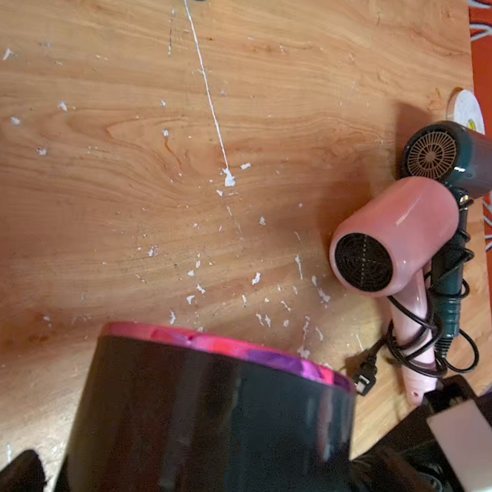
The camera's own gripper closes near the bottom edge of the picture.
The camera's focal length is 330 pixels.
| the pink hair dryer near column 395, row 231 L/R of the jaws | right |
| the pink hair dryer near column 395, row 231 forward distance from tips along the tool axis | 203 mm |
